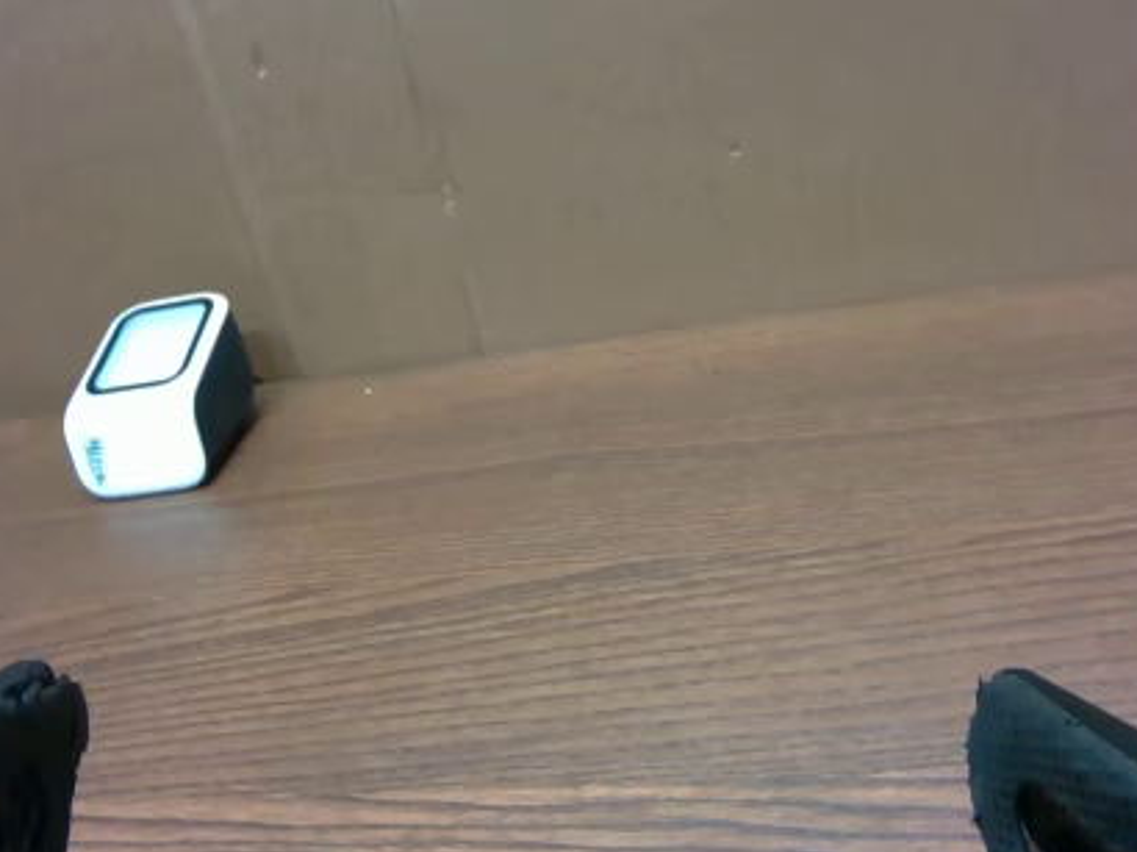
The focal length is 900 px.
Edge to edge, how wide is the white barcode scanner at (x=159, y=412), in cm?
I'd estimate 11.9 cm.
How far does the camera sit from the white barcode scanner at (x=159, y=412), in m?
It's 0.543 m away.
